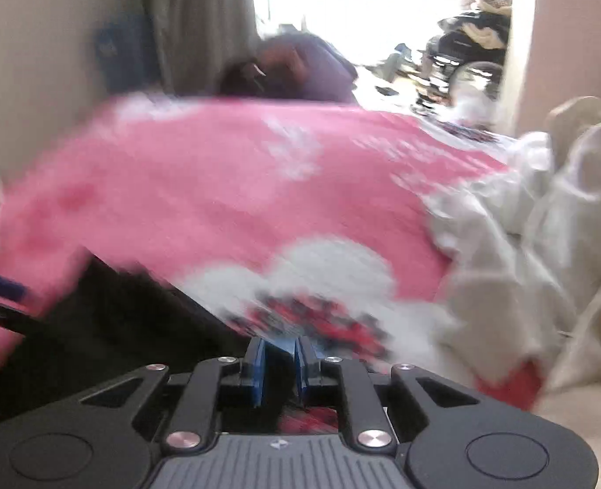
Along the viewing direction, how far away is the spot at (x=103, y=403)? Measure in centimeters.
6.0 centimeters
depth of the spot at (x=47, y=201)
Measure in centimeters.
35.5 centimeters
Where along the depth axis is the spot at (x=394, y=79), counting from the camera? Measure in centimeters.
179.2 centimeters
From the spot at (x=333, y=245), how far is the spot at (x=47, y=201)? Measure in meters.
0.399 meters
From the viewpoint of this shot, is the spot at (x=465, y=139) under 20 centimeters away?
No
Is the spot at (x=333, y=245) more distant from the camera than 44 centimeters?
No
